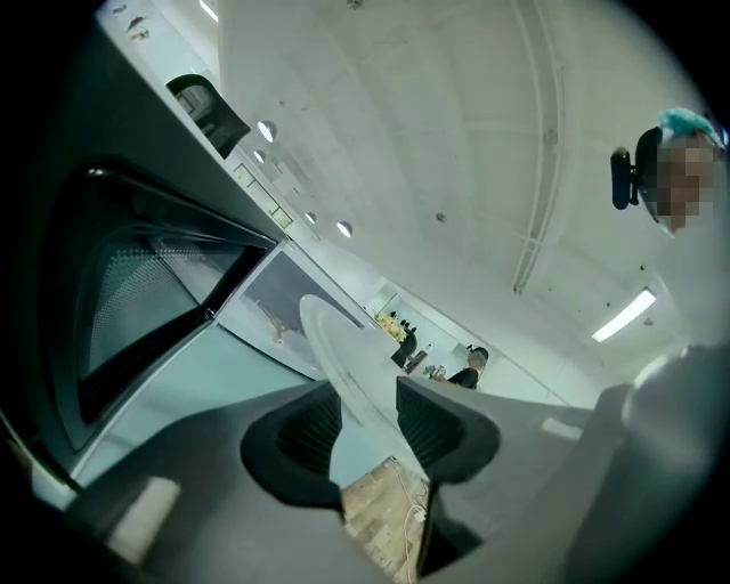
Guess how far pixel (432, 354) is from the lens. 169.8 inches
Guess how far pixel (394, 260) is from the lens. 167.3 inches
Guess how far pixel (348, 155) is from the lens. 128.7 inches
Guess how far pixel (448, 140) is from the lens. 73.2 inches
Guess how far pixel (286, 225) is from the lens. 211.3 inches
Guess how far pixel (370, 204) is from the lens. 168.1 inches
